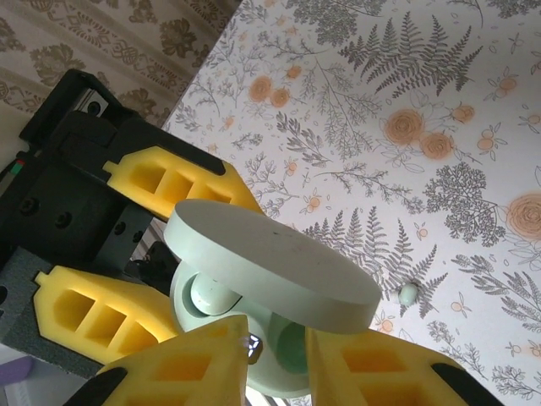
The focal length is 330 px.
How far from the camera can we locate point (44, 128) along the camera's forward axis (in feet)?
0.393

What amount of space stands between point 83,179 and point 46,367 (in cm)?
71.6

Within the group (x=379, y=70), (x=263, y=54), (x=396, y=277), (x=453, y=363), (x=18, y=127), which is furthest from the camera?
(x=263, y=54)

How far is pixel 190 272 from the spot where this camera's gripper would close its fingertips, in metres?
0.031

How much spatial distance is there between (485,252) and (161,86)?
57.6cm

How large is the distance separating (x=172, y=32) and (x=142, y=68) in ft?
0.271

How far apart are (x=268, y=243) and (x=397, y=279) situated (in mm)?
284

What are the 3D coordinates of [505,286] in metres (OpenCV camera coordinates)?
(0.203, 0.073, 0.286)

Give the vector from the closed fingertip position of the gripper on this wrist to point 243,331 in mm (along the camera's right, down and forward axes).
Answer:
(-8, -3, -11)

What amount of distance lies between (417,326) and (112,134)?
31.6cm

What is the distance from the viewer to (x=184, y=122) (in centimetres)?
55.5

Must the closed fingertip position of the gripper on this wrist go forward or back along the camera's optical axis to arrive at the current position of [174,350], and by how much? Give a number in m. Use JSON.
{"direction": "back", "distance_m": 0.023}

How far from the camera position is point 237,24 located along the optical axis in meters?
0.531

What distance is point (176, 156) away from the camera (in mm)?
114

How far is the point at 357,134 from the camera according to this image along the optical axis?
1.264 ft

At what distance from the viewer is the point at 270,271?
0.071 m

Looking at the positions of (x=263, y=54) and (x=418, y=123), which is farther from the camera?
(x=263, y=54)

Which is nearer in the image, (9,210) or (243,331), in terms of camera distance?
(243,331)

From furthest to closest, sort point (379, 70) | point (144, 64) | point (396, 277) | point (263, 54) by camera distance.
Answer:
point (144, 64) → point (263, 54) → point (379, 70) → point (396, 277)

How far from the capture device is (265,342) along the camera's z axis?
3.47 inches

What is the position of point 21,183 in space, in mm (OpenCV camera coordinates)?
(-85, -7, 110)

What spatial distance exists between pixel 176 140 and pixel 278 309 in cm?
7.3

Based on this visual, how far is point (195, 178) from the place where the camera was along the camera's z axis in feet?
0.379

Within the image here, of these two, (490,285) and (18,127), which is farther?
(490,285)

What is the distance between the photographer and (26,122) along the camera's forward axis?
0.118 meters

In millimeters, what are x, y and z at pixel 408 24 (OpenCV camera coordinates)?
(157, -205, 377)

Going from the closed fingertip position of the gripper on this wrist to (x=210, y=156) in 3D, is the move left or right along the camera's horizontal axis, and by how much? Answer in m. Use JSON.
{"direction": "left", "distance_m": 0.023}
